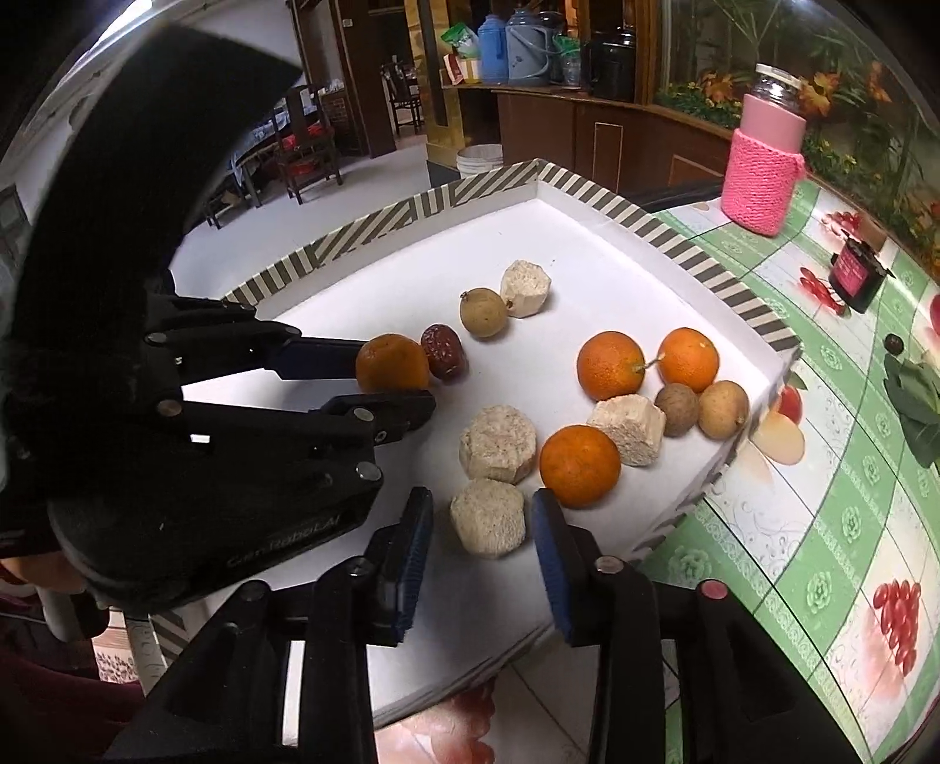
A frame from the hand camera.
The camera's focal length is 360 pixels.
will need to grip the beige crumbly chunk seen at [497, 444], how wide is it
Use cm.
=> 2.9 cm
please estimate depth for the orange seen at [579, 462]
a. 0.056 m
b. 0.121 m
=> b.
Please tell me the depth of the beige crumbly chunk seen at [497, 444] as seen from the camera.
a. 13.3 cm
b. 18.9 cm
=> a.
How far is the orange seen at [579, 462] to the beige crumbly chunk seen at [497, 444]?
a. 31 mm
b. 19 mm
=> a.
